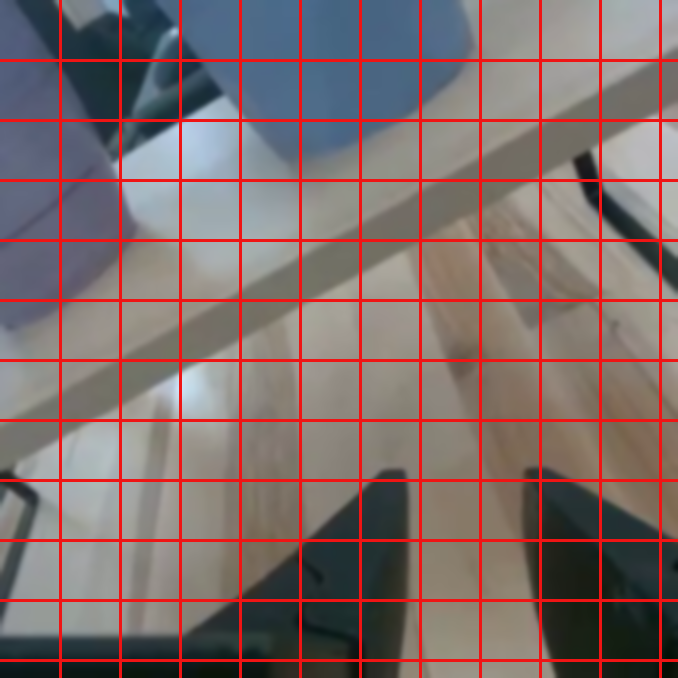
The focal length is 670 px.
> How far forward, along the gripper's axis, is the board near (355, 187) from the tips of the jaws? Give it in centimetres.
8.5 cm
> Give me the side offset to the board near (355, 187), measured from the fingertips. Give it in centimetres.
2.2 cm to the left
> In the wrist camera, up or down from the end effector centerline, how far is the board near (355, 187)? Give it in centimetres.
4.1 cm up
